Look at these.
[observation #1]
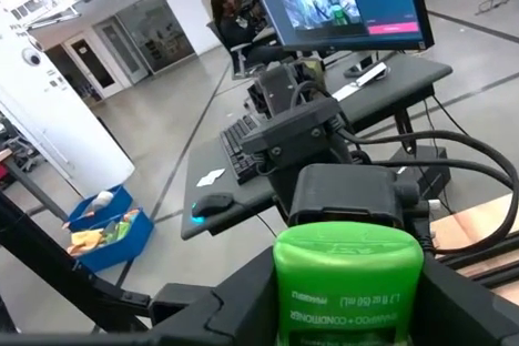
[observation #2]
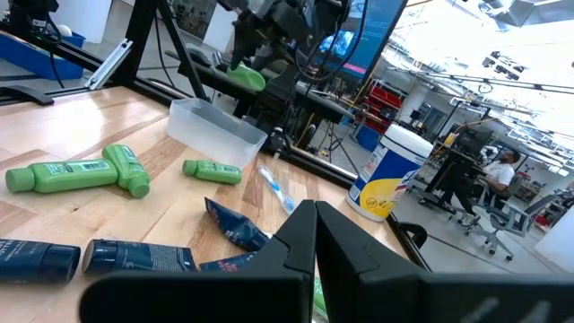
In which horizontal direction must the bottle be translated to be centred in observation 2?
right
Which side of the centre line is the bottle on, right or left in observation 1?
right
